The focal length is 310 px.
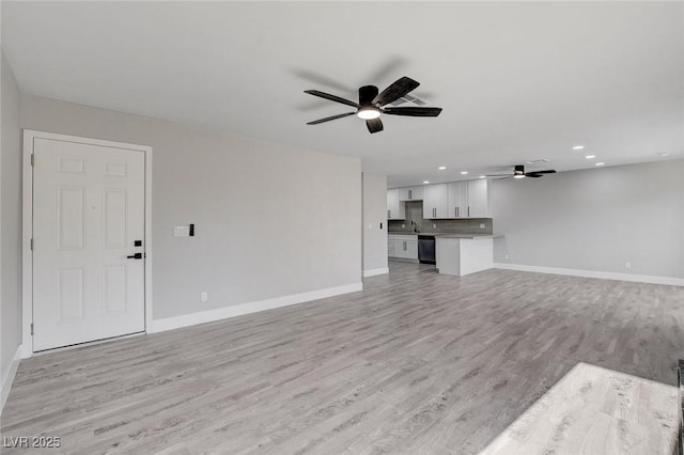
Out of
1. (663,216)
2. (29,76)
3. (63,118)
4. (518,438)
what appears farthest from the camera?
(663,216)

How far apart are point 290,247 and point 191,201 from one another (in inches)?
65.0

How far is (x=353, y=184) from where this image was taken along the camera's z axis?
608 cm

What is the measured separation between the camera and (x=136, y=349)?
3.26 m

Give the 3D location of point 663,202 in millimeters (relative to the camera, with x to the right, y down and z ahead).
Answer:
(6658, -521, 6445)

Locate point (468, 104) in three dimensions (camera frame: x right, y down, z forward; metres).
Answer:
(1.36, -1.33, 3.34)

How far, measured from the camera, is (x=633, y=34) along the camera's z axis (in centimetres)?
211

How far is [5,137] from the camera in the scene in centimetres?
242

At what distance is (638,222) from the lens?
22.1 ft

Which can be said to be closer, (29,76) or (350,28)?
(350,28)

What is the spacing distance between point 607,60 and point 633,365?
269cm

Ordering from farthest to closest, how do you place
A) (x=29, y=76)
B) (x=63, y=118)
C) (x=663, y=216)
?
(x=663, y=216) > (x=63, y=118) > (x=29, y=76)

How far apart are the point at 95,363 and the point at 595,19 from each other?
4813mm

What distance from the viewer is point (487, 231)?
30.4 ft

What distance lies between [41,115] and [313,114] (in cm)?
276

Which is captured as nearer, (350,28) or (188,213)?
(350,28)

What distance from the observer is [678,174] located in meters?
6.30

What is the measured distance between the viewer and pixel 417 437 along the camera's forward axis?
1915mm

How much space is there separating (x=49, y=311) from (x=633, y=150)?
864 centimetres

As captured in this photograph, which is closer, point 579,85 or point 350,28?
point 350,28

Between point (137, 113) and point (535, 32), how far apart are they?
399 cm

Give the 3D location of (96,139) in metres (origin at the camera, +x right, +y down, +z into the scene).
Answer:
(-2.71, -0.97, 3.43)

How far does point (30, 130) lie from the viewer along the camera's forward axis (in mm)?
3070
